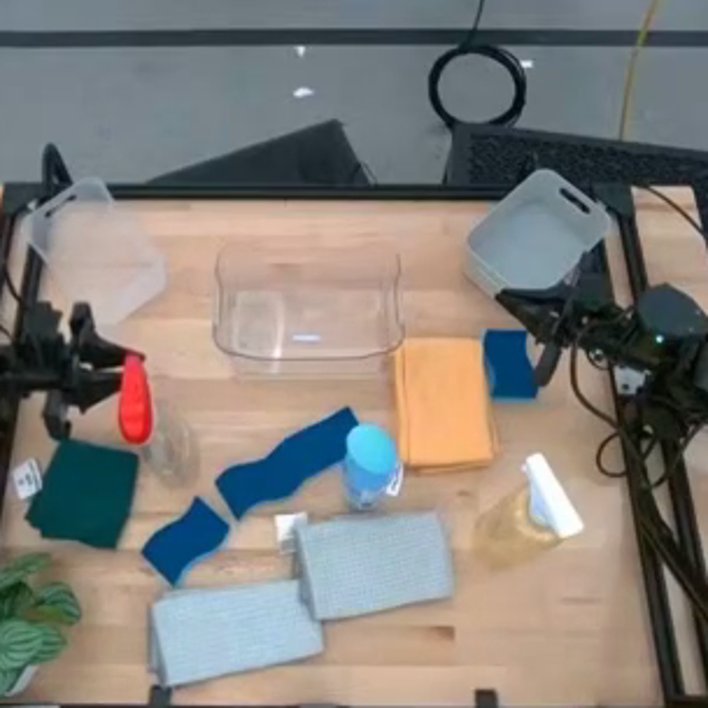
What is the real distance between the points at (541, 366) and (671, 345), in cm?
14.2
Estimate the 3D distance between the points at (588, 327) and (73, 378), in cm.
59.4
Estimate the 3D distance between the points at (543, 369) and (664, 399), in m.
0.172
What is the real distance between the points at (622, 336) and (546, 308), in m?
0.093
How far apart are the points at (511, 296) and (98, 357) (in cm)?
51.9
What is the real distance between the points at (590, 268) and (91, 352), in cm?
62.8
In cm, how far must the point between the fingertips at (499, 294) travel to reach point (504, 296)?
1.1
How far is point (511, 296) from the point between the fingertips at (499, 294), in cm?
1.7
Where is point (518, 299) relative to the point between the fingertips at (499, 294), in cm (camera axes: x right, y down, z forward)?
1.9, 0.6, -1.7
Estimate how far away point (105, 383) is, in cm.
86.2
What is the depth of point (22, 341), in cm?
87.8
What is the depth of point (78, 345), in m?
0.903
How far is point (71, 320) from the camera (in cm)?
90.9
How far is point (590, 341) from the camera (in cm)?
89.7
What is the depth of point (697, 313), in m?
0.812
